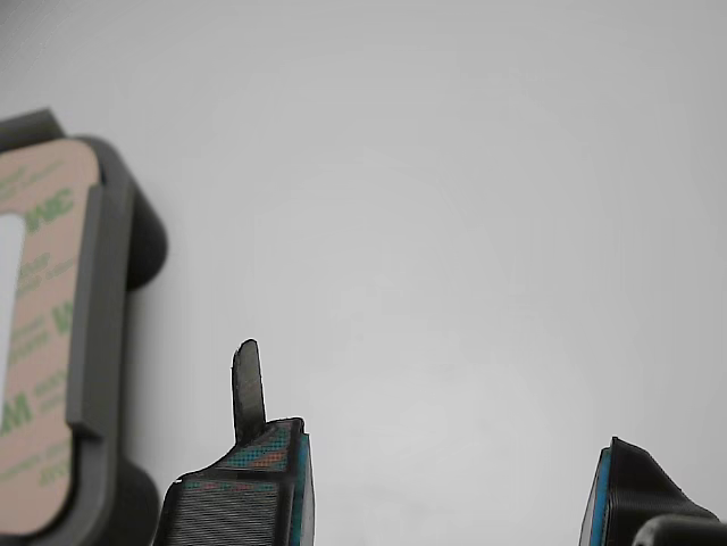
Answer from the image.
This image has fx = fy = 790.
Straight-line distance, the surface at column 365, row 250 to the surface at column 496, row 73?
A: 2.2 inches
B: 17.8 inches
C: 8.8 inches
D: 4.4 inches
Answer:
D
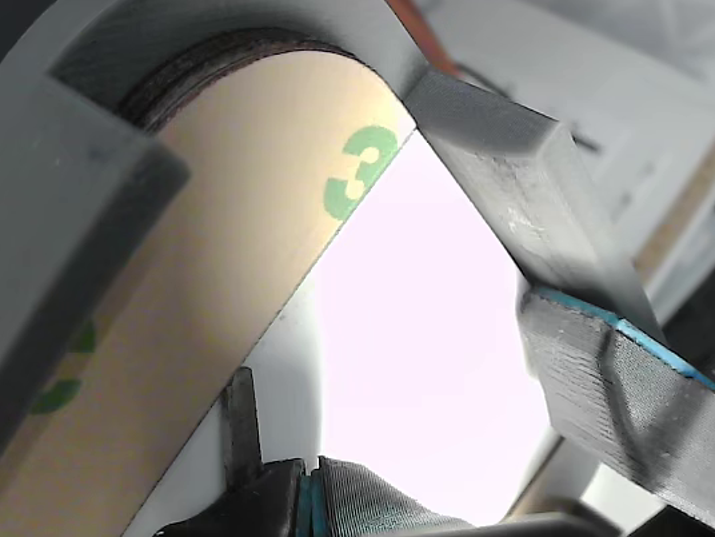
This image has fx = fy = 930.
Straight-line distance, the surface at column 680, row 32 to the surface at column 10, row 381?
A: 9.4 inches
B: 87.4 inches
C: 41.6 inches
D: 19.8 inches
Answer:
B
